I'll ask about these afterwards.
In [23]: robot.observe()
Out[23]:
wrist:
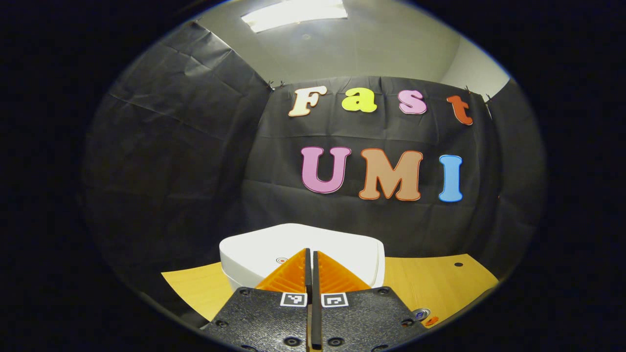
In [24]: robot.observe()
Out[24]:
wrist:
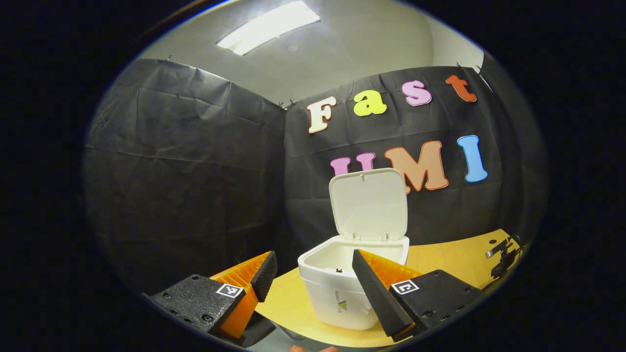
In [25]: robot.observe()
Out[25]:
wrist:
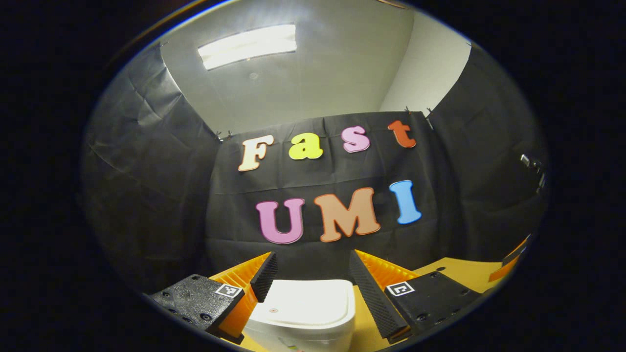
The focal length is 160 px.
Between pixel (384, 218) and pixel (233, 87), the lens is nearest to pixel (384, 218).
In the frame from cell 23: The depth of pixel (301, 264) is one hundred sixteen millimetres.
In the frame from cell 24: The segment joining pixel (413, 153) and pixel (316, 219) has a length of eight hundred five millimetres.
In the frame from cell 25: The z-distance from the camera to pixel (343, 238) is seven hundred fifty-four millimetres.
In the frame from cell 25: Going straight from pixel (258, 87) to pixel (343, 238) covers two thousand one hundred fifty-four millimetres.
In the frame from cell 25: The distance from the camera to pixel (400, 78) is one thousand six hundred forty-five millimetres.
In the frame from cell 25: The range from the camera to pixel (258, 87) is one thousand six hundred fifty-three millimetres.
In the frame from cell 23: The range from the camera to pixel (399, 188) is six hundred ninety-six millimetres.
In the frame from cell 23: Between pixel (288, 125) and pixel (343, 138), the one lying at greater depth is pixel (288, 125).
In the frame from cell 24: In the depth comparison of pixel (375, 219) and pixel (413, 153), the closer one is pixel (375, 219).
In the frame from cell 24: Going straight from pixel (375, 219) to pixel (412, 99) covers eight hundred ninety-four millimetres.
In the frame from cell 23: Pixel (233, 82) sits six hundred eighty-four millimetres from the camera.
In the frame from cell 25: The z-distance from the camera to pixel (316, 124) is one thousand ninety-three millimetres.
